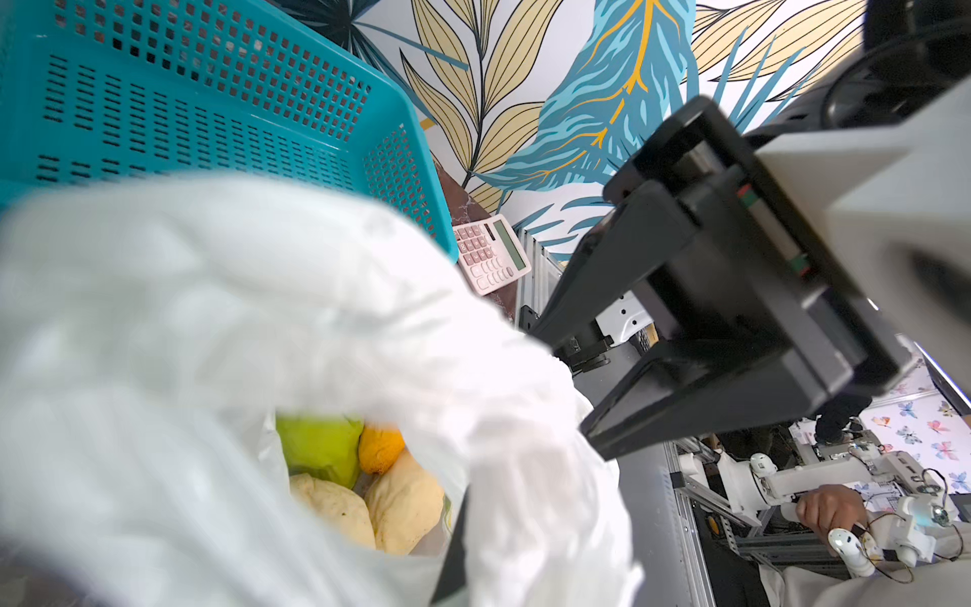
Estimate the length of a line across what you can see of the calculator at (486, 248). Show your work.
Real size ~ 11.8 cm
Edges: (475, 222), (503, 285)
Size in the image = sqrt((503 - 475)**2 + (285 - 222)**2) = 69 px
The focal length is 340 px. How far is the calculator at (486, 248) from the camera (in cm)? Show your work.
Depth = focal length * real size / size in the image = 340 * 11.8 / 69 = 58.1 cm
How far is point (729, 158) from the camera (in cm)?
10.9
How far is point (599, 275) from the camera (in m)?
0.11
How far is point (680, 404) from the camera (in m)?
0.11
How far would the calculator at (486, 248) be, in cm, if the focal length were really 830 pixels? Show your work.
Depth = focal length * real size / size in the image = 830 * 11.8 / 69 = 141.9 cm
